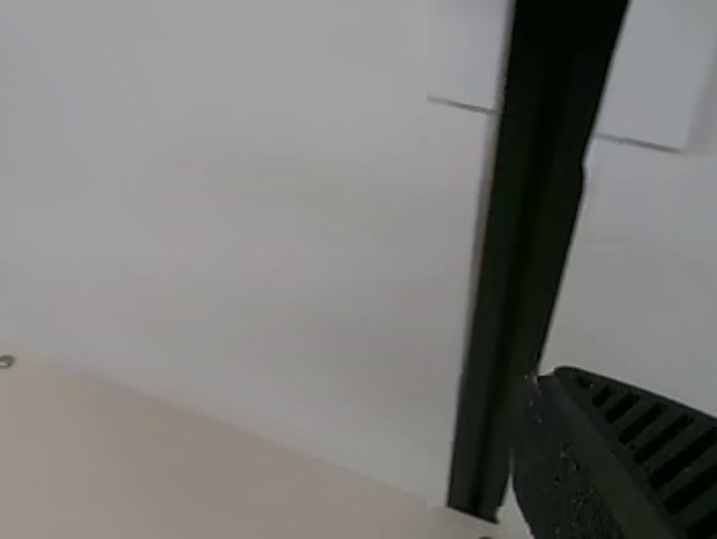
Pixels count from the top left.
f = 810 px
(1) Distance of the point at (385, 337) relative to the point at (125, 403) in inches? Round it. Write numbers in words.
Solution: eleven inches
(2) Depth comparison between the point at (252, 493) and the point at (350, 152): which is farther?
Solution: the point at (252, 493)
(3) What distance is the point at (125, 403) from the camera at in inches? Round it. Write numbers in words.
Solution: twenty-six inches
(4) the depth at the point at (160, 515) in inches? Round it. Write numbers in words.
Solution: twenty-three inches
(5) How far back from the lens is the point at (385, 337) in inches? Round it. Write numbers in words.
Solution: nineteen inches
(6) between the point at (338, 109) and the point at (603, 47) which is further from camera
Solution: the point at (338, 109)
